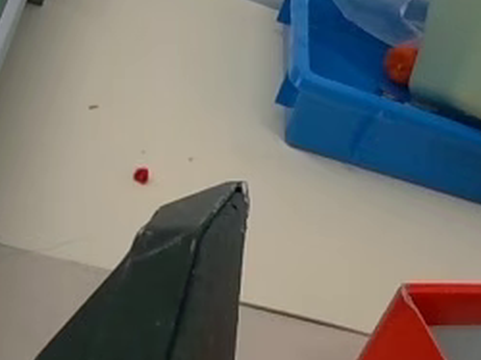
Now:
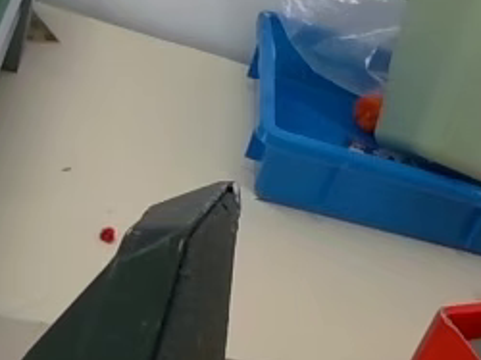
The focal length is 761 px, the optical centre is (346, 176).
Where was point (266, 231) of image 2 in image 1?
[296, 180]
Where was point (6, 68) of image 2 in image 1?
[32, 1]
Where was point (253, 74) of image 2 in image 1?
[283, 18]
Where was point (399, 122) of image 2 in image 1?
[434, 74]
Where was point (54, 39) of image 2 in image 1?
out of view
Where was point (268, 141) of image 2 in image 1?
[301, 85]
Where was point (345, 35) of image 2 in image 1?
out of view
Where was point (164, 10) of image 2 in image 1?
out of view
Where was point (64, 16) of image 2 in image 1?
out of view
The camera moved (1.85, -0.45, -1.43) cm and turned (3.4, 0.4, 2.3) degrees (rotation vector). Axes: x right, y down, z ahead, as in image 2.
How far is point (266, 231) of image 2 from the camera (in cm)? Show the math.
Same point in image 1: (296, 180)
Lens distortion: small
With the camera's turn undone = (296, 180) rotated by (-3.4, -0.4, -2.3) degrees = (292, 227)
Shift in x = 292 - 266 = 26 px
Pixels from centre = 292 - 346 = -54 px
Depth = (focal length * move right - pixels from centre * move ahead) / shift = (761 * 1.85 - (-54) * (-1.43)) / 26 = (1407.85 - 77.22) / 26 = 1330.63 / 26 = 51.2 cm
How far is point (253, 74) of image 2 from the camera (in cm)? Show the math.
Same point in image 1: (283, 18)
Lens distortion: small
With the camera's turn undone = (283, 18) rotated by (-3.4, -0.4, -2.3) degrees = (273, 67)
Shift in x = 273 - 253 = 20 px
Pixels from centre = 273 - 346 = -73 px
Depth = (focal length * move right - pixels from centre * move ahead) / shift = (761 * 1.85 - (-73) * (-1.43)) / 20 = (1407.85 - 104.39) / 20 = 1303.46 / 20 = 65.2 cm
